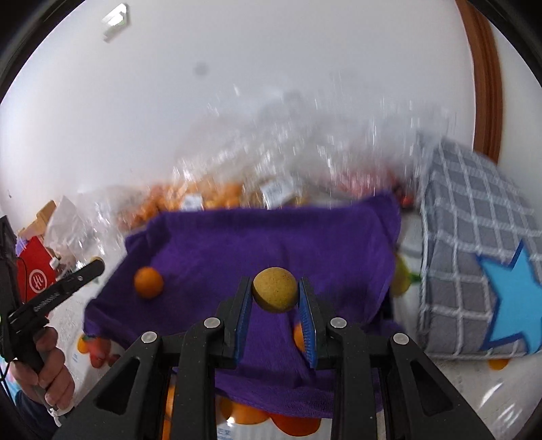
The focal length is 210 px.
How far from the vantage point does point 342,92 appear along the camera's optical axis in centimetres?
30.7

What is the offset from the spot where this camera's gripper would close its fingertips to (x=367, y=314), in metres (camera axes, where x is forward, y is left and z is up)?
(0.016, -0.072, -0.030)

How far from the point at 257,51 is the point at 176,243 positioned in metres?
0.37

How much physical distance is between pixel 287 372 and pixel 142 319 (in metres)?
0.18

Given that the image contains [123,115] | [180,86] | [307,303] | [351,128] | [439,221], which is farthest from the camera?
[123,115]

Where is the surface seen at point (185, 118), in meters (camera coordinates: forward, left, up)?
(0.359, 0.184, 0.231)

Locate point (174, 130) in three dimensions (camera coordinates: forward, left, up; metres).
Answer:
(0.375, 0.215, 0.215)

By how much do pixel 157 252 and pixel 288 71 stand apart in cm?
38.2

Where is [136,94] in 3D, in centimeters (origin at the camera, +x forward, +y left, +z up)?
(31.8, 31.2, 30.7)

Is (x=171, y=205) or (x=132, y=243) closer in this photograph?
(x=132, y=243)

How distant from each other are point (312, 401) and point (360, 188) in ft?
0.83

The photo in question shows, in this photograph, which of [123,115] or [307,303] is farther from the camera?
[123,115]

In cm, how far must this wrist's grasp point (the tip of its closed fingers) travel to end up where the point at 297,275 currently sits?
8.9

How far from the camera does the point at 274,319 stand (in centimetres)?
18.0

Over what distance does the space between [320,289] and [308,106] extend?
28.0 cm

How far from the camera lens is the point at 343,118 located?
0.27m

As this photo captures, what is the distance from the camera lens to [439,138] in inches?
7.69

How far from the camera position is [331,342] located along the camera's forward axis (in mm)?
70

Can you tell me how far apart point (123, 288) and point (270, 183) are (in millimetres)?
265

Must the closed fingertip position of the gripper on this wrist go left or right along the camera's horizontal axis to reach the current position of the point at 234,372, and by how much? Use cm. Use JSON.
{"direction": "left", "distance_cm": 3.4}

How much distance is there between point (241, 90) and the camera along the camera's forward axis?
12.74 inches

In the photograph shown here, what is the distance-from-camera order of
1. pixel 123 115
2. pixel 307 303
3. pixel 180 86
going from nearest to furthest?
pixel 307 303, pixel 180 86, pixel 123 115

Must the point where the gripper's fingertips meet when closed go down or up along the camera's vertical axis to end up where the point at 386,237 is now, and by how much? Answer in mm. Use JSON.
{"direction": "up", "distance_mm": 30}

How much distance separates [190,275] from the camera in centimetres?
24.4

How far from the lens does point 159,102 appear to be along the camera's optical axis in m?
0.34

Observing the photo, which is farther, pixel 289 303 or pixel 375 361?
pixel 289 303

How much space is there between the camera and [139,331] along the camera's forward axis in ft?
0.60
